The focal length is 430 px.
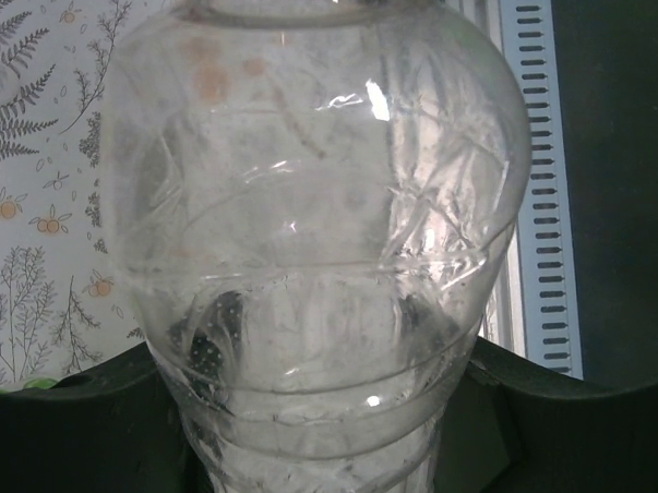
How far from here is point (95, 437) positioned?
5.9cm

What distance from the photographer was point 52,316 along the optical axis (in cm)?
31.0

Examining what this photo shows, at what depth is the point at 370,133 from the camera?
31.1 cm

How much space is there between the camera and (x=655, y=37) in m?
0.33

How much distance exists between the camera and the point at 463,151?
0.32 meters

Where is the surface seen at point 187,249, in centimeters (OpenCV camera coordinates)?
(-9.5, 0.2, 28.4)

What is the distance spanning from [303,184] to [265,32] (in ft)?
0.42

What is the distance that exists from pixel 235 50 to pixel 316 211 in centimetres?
13.9

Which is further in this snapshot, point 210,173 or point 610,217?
point 610,217

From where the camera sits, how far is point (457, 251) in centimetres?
31.5

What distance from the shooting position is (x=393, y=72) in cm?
31.8

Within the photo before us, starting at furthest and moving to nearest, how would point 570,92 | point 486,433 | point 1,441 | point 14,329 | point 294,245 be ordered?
1. point 570,92
2. point 14,329
3. point 294,245
4. point 486,433
5. point 1,441

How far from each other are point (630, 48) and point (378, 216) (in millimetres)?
240

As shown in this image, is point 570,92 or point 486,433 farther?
point 570,92

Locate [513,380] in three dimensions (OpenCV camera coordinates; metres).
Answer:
(0.033, 0.024, 0.076)

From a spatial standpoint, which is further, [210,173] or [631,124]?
[631,124]

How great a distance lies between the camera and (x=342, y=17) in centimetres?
32.7

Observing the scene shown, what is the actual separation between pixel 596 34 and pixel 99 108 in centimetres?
38.7

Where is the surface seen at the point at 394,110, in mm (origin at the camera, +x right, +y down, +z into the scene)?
(48, -99, 314)

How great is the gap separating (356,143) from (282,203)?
0.07 m

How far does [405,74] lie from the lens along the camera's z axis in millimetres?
318

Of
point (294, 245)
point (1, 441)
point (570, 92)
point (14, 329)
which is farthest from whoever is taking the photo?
point (570, 92)

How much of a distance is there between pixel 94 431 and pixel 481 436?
65mm
